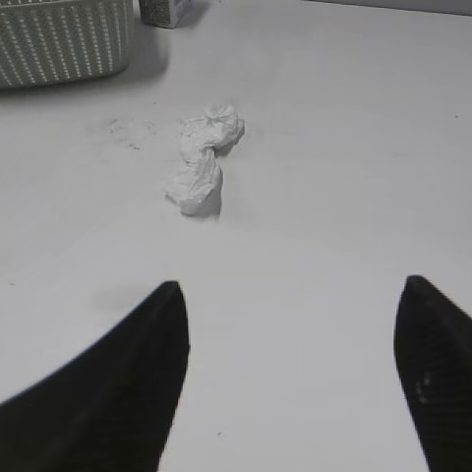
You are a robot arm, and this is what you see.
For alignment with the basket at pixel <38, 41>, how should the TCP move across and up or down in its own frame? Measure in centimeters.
22.6 cm left; 3.6 cm up
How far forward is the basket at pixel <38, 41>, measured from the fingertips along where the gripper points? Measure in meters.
0.377 m
